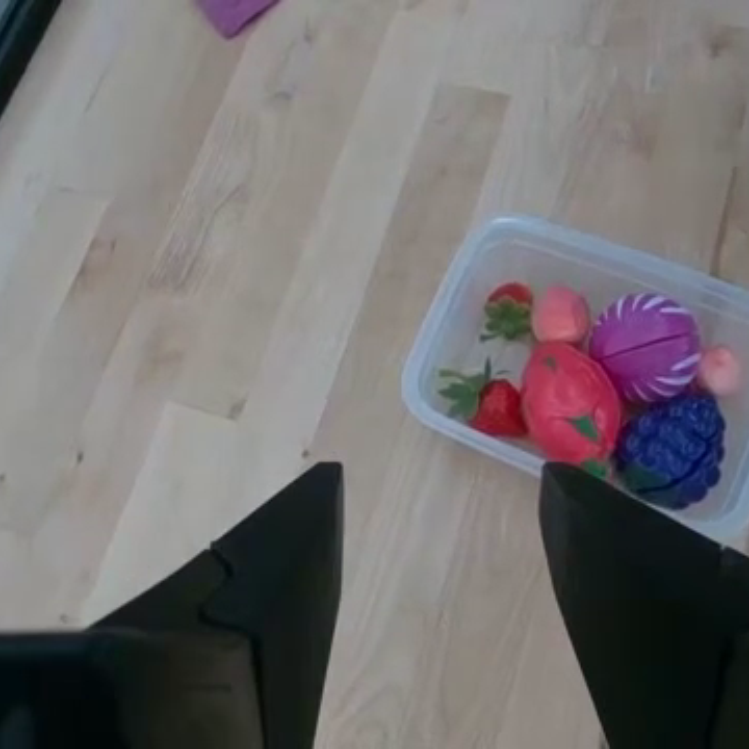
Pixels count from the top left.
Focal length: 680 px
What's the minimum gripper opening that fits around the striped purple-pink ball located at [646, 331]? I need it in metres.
Around 0.047 metres across.
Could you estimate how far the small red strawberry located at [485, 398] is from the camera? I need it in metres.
0.349 metres.
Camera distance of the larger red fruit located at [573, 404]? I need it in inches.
Roughly 12.5 inches.
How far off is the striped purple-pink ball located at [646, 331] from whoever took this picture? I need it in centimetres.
Estimated at 32.5 centimetres.
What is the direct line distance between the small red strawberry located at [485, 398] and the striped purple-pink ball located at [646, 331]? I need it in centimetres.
roughly 8.4 centimetres
